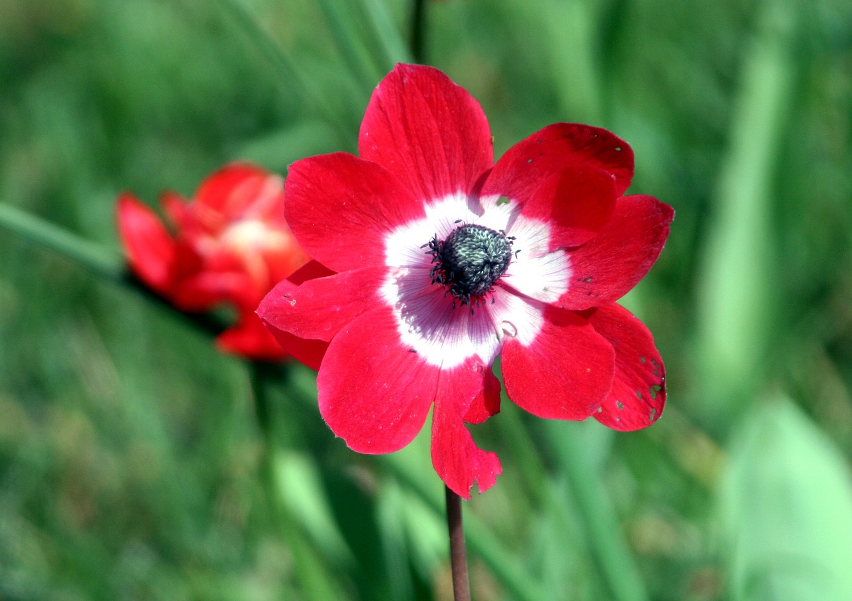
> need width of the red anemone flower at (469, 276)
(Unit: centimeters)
About 5.8 centimeters
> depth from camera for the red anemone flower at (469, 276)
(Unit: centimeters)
About 18.0 centimeters
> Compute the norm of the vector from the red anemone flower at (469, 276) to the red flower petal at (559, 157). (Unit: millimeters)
About 21 millimeters
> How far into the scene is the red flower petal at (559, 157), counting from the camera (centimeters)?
About 17.7 centimeters
